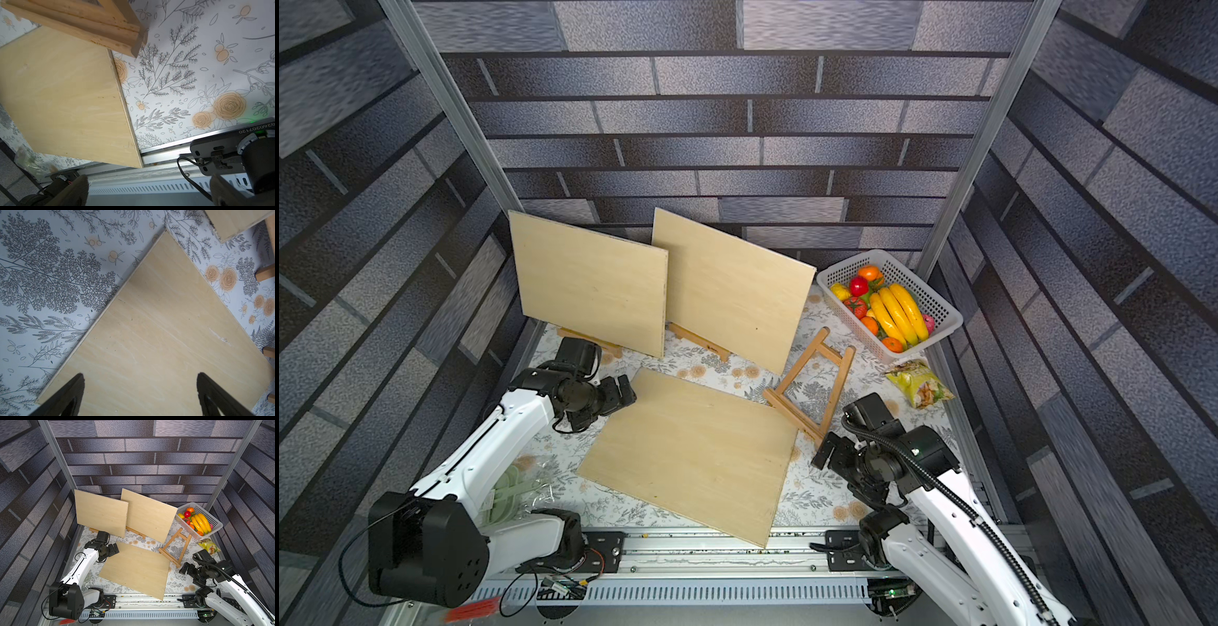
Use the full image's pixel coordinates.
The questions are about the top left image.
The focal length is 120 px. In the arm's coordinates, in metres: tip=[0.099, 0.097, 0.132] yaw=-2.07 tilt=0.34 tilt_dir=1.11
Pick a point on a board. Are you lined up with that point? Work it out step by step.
Board: pixel (56, 95)
Where the gripper would land: (175, 107)
Gap right in the picture ≈ -0.275 m
Gap up in the picture ≈ -0.014 m, after correcting for the viewing angle (in raw pixels, the point is above the landing spot)
Picture right, in the arm's axes = (cos(yaw), sin(yaw)) = (cos(-2.07), sin(-2.07)) = (-0.479, -0.878)
Picture up, in the arm's axes = (-sin(yaw), cos(yaw)) = (0.878, -0.479)
Move = gap right × picture right + gap up × picture up = -0.275 × (-0.479, -0.878) + (-0.014) × (0.878, -0.479) = (0.119, 0.248) m
Goal = tip + move = (0.099, 0.097) + (0.119, 0.248) = (0.218, 0.345) m
Length of the move = √(0.119² + 0.248²) = 0.275 m
Lined up (within 0.02 m)? 0.275 ≥ 0.02, so no
